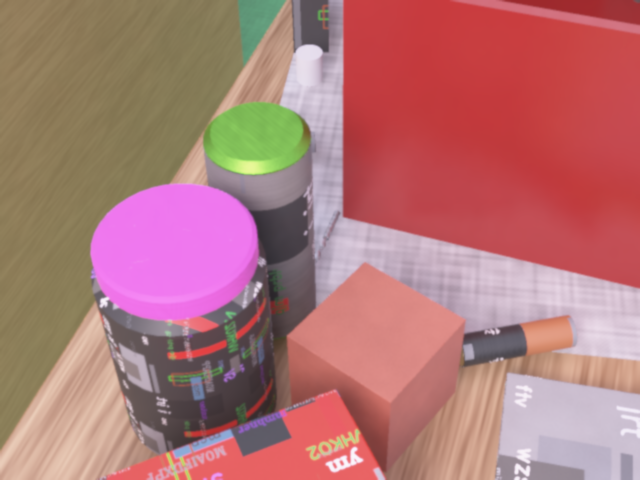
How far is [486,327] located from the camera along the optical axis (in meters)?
0.553

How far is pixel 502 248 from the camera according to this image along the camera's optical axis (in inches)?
23.10

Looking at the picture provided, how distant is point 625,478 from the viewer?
1.552 ft

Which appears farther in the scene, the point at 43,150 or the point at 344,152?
the point at 43,150

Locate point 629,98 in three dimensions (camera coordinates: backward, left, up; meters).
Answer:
(-0.484, -0.155, 0.071)

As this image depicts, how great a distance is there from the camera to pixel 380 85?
1.745 ft

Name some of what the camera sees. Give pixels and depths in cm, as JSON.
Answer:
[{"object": "cube", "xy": [379, 358], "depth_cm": 46.2}]

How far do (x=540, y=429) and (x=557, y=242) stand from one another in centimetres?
12.4

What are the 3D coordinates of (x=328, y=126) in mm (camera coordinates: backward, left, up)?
(-679, -6, 80)

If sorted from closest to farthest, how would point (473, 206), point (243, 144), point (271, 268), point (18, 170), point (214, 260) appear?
point (214, 260) < point (243, 144) < point (271, 268) < point (473, 206) < point (18, 170)

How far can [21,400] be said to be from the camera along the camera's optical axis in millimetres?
1219

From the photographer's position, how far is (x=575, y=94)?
1.617ft

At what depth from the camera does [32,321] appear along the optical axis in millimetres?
1202

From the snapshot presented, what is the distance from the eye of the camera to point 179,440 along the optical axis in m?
0.473

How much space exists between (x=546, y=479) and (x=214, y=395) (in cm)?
16.8

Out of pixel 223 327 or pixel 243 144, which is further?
pixel 243 144

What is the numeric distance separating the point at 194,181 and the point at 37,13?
1.717ft

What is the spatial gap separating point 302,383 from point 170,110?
40.76 inches
